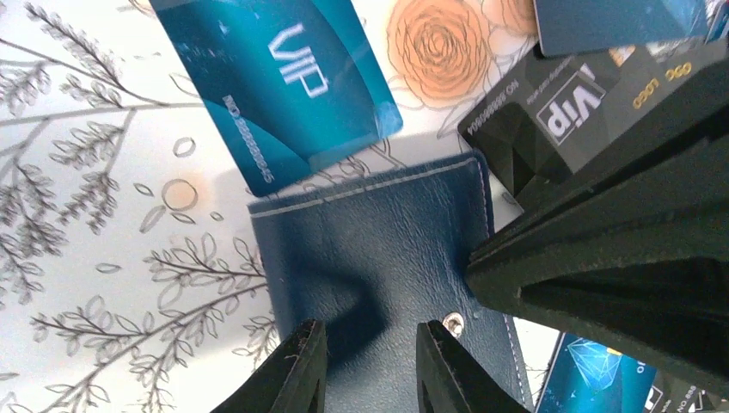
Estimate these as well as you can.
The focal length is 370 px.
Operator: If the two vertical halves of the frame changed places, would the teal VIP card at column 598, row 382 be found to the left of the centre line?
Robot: yes
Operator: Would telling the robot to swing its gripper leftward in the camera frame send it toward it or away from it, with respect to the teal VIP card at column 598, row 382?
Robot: away from it
